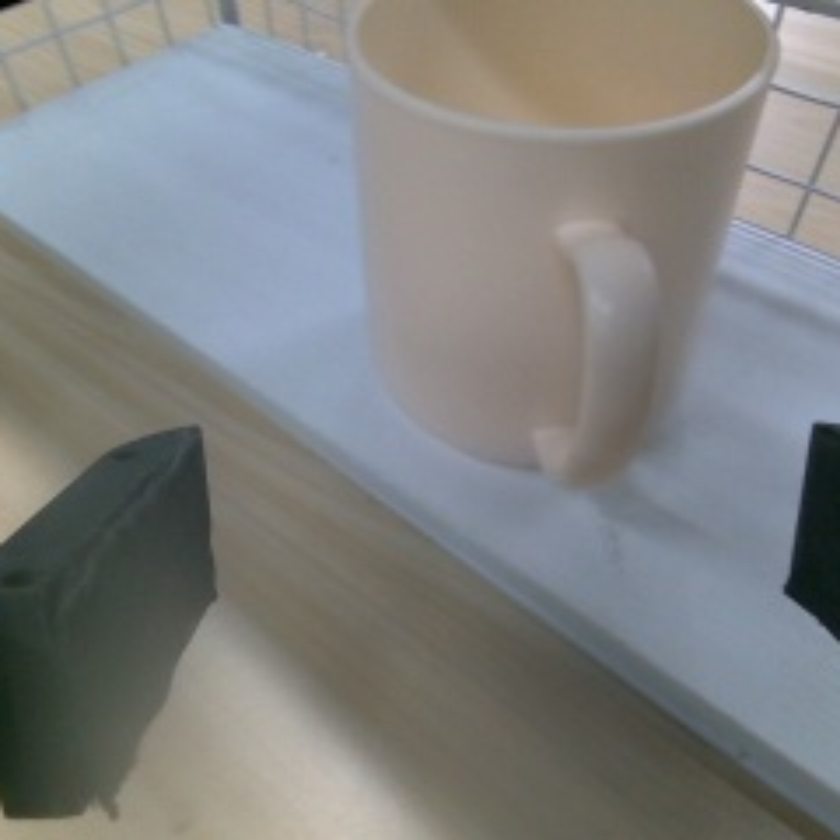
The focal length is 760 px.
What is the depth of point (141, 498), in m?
0.08
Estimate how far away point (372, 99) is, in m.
0.14
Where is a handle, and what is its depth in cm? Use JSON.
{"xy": [582, 449], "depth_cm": 13.4}
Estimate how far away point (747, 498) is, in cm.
18.2
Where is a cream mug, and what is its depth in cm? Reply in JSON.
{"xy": [565, 187], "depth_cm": 12.7}
